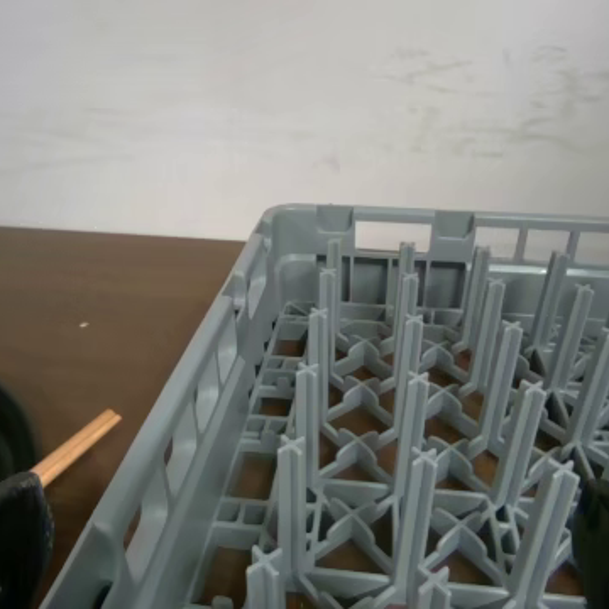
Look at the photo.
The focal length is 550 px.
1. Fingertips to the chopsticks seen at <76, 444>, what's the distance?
251 millimetres.
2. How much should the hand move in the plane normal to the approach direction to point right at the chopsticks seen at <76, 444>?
Left by 130 millimetres, down by 127 millimetres.
